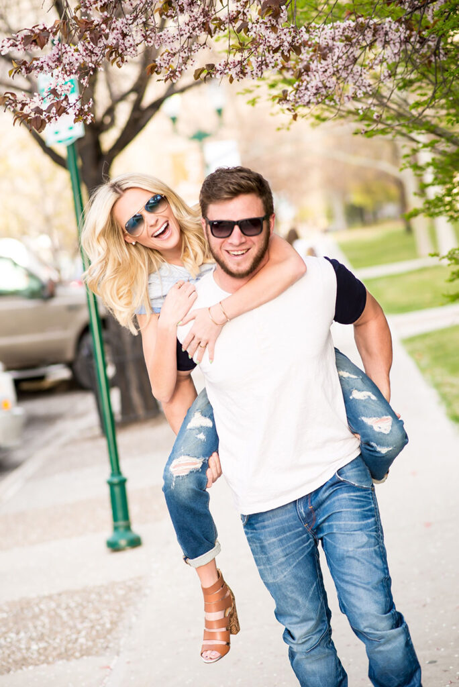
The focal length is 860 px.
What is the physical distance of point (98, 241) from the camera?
3197 mm

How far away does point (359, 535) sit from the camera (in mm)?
2693

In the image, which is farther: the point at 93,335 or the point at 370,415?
the point at 93,335

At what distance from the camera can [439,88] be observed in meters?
3.64

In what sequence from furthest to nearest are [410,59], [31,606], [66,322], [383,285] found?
[383,285]
[66,322]
[31,606]
[410,59]

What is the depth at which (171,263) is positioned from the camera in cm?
329

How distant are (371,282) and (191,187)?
14.2 meters

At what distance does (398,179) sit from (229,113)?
8277mm

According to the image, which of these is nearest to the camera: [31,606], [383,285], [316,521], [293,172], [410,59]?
[316,521]

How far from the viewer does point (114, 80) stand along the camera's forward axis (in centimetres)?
1092

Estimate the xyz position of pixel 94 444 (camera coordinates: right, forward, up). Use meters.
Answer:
(-1.57, 9.99, -1.17)

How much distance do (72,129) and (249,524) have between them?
11.7 feet

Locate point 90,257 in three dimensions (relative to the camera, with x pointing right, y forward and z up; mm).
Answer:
(-519, 3232, 323)

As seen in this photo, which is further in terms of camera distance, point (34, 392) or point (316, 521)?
point (34, 392)

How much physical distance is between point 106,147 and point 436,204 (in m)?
17.1

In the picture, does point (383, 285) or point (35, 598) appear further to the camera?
point (383, 285)

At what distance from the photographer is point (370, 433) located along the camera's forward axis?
9.46 feet

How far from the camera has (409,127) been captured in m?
4.45

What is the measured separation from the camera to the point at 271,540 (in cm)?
280

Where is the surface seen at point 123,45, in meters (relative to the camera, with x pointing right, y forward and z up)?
(-0.37, 3.00, 1.04)

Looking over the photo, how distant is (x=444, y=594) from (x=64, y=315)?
9.89 metres

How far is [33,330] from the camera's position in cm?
1333

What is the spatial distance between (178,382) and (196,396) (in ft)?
0.46
